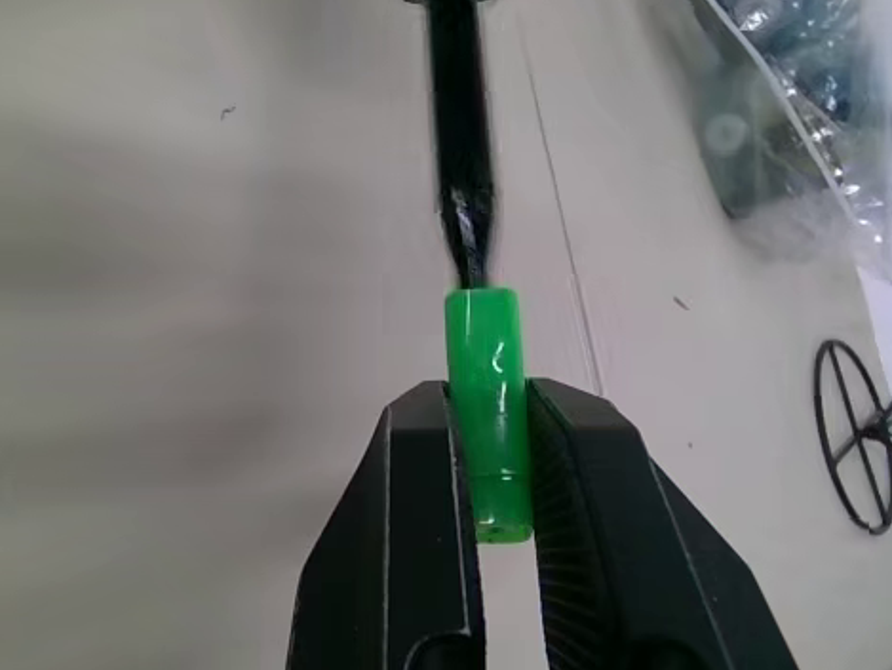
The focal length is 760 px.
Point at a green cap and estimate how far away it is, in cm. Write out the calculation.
Pixel: (491, 408)
Opposite edges: (480, 288), (500, 544)
Apparent size = √((500 − 480)² + (544 − 288)²) = 257 px
Real size ≈ 3.3 cm
Depth = focal length × real size / apparent size = 760 × 3.3 / 257 = 9.8 cm
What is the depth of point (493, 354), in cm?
9.8
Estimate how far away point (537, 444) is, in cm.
9.0
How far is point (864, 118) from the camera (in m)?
0.441
